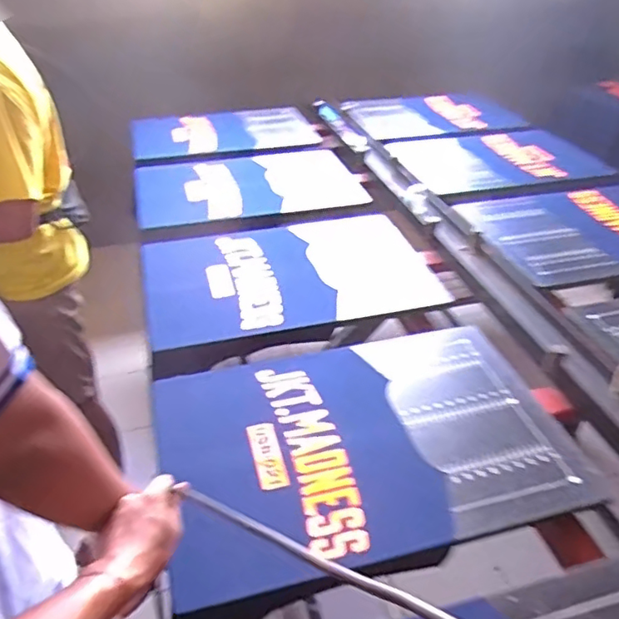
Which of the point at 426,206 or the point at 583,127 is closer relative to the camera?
the point at 426,206

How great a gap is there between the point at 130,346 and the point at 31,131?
4.829ft

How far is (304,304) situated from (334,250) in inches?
8.76

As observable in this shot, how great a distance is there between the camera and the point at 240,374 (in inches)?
39.58

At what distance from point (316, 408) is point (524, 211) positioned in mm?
967

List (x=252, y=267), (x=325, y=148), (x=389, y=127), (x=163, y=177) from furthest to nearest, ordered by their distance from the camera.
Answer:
(x=389, y=127), (x=325, y=148), (x=163, y=177), (x=252, y=267)

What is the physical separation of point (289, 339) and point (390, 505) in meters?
0.409

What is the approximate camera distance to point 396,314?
46.46 inches

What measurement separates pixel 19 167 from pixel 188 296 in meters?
0.406

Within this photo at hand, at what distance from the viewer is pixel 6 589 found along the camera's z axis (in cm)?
57.2

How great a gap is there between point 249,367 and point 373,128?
57.18 inches

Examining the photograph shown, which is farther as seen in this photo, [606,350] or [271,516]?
[606,350]

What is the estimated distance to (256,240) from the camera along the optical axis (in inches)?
54.66

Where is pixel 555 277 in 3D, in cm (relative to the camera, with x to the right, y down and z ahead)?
(56.1, -7.3, 129.3)

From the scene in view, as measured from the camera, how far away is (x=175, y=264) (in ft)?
4.169

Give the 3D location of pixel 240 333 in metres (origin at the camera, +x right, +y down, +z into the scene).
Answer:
(-0.135, 0.046, 1.101)

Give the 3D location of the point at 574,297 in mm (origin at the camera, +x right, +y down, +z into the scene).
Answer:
(574, -26, 1227)

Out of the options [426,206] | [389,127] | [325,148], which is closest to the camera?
[426,206]

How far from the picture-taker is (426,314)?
1195mm

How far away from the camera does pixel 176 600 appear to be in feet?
2.159

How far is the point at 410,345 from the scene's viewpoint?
1.070 m

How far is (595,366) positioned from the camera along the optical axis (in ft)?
3.182
